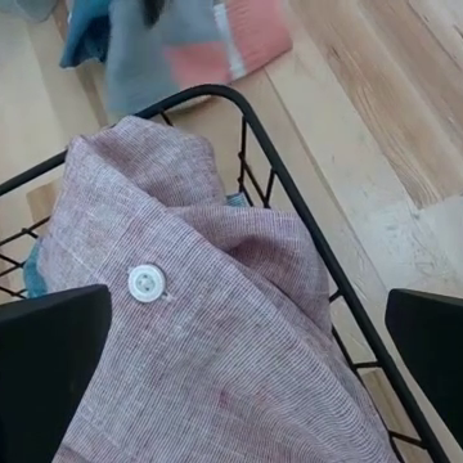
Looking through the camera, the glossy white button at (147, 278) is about 144 millimeters away.
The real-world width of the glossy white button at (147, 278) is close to 13 millimeters.
